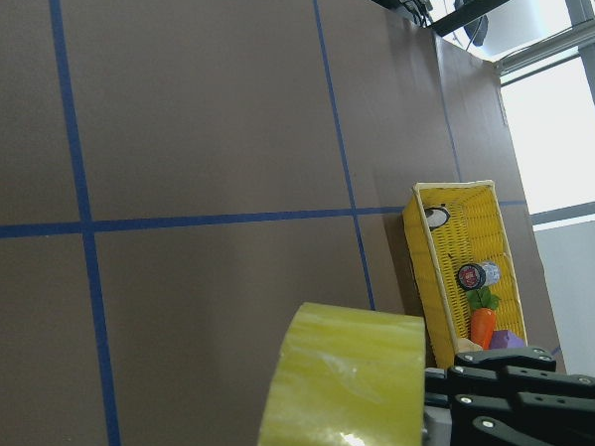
(1) Which one is more in the foreground, the spot at pixel (x=497, y=160) or the spot at pixel (x=240, y=419)?
[1] the spot at pixel (x=497, y=160)
[2] the spot at pixel (x=240, y=419)
Solution: [2] the spot at pixel (x=240, y=419)
(2) Can you tell if the spot at pixel (x=348, y=46) is more than 2000 mm away from the camera?
[1] Yes
[2] No
Solution: [2] No
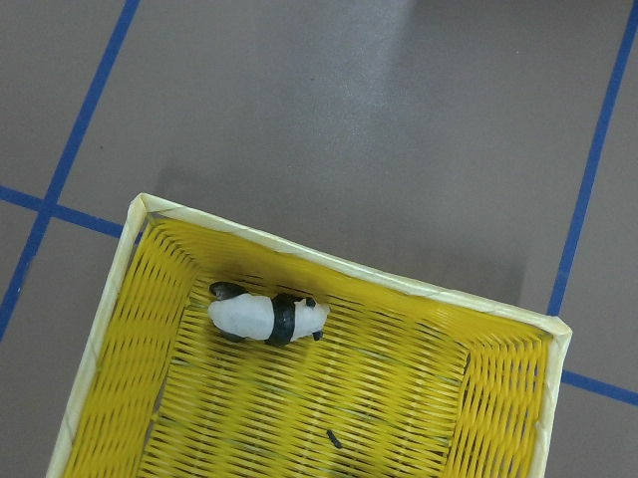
(3) Can you tell if the spot at pixel (x=551, y=455) is more than 700 mm away from the camera?
[1] No
[2] Yes
Solution: [1] No
